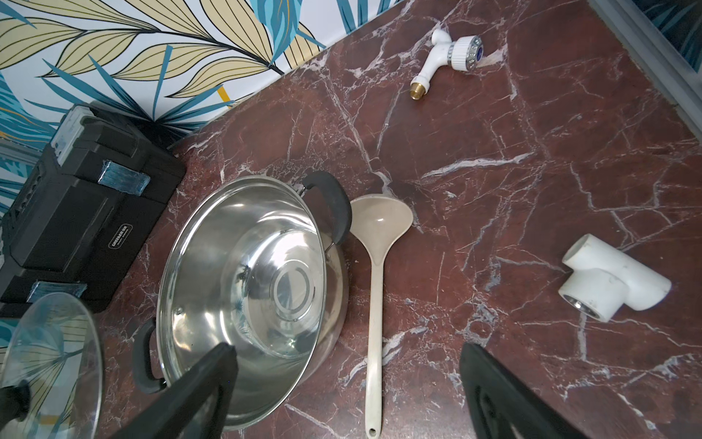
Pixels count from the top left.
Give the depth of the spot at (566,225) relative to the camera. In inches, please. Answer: 10.5 inches
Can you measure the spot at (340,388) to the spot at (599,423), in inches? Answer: 10.1 inches
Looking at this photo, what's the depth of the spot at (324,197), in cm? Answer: 25.8 centimetres
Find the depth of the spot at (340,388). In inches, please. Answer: 12.7 inches
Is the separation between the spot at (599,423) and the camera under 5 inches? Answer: No
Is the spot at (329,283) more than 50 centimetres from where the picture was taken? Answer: No
